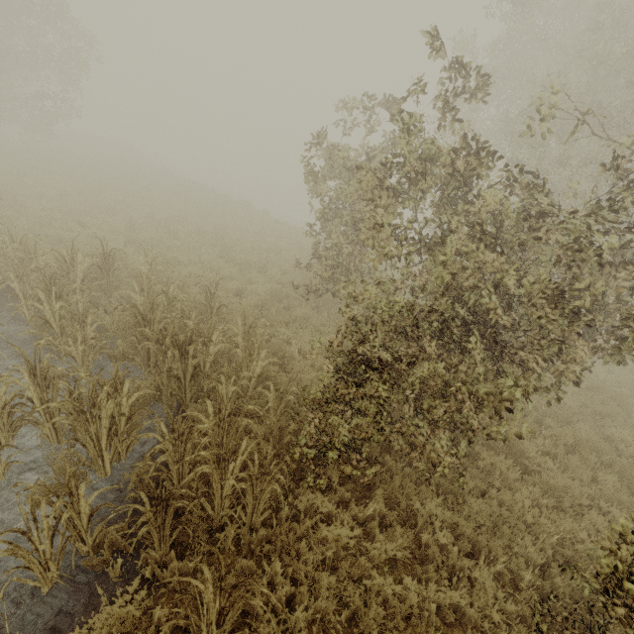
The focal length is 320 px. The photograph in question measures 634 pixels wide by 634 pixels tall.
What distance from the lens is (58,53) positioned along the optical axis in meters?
19.9

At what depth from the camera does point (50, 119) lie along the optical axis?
1995 cm

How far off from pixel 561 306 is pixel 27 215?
632 inches

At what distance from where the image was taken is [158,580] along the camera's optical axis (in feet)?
12.1

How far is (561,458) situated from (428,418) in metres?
4.31

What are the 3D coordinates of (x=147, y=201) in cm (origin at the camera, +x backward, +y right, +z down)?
(-1734, -930, -631)

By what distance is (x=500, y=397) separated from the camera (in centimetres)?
410

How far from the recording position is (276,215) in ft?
80.2

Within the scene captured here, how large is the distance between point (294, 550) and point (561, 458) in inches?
241

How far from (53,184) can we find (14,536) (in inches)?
690

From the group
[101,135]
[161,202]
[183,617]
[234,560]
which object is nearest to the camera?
[183,617]

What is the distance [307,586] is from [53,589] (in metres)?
2.81

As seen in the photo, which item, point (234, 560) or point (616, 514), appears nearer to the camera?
point (234, 560)

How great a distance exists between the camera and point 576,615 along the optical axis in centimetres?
349

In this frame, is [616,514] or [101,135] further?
[101,135]

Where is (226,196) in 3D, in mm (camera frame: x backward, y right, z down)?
(-24031, -6871, -9124)

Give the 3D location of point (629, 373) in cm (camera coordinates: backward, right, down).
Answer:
(-1115, 1099, 200)

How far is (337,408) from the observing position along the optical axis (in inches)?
181

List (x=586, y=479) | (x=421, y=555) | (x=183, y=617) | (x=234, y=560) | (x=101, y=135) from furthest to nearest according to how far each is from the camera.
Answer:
(x=101, y=135)
(x=586, y=479)
(x=421, y=555)
(x=234, y=560)
(x=183, y=617)

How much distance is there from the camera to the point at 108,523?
411 cm

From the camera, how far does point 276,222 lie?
65.2 feet

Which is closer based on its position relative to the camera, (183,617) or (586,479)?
(183,617)
